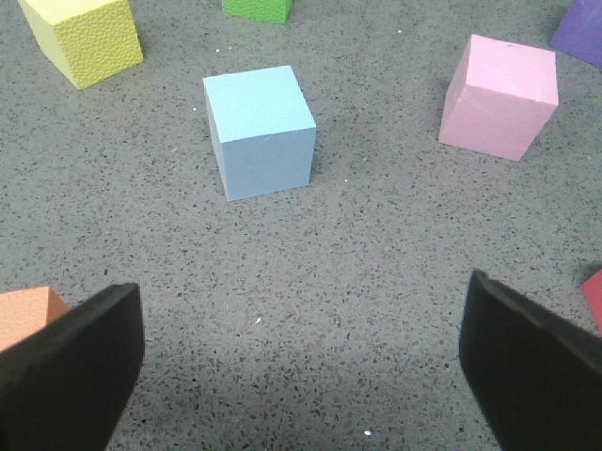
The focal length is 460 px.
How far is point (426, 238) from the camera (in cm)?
31.3
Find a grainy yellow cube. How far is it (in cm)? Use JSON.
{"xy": [88, 37], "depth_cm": 34.9}
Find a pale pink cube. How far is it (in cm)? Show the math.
Location: (502, 93)
Opposite edges: (488, 153), (515, 44)
Apparent size = sqrt((515 - 488)^2 + (153 - 44)^2) = 112 px
Physical size: about 8.0 cm
Depth = focal length * physical size / apparent size = 460 * 8.0 / 112 = 32.9 cm
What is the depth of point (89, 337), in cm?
8.0
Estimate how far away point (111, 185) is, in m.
0.32
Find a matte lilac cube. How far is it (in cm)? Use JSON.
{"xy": [578, 37], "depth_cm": 42.6}
